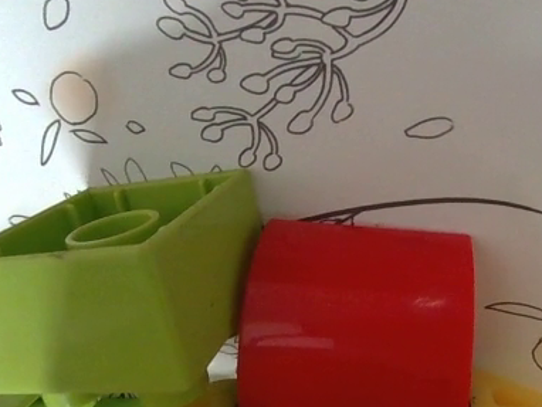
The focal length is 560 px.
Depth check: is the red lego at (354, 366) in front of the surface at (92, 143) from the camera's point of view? Yes
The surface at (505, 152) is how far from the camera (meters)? 0.075 meters
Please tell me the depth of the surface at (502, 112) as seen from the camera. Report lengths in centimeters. 7.4 centimeters
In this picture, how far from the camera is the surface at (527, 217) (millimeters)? 77 millimeters
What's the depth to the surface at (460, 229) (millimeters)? 81 millimeters
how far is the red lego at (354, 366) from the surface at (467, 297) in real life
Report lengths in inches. 0.7 inches
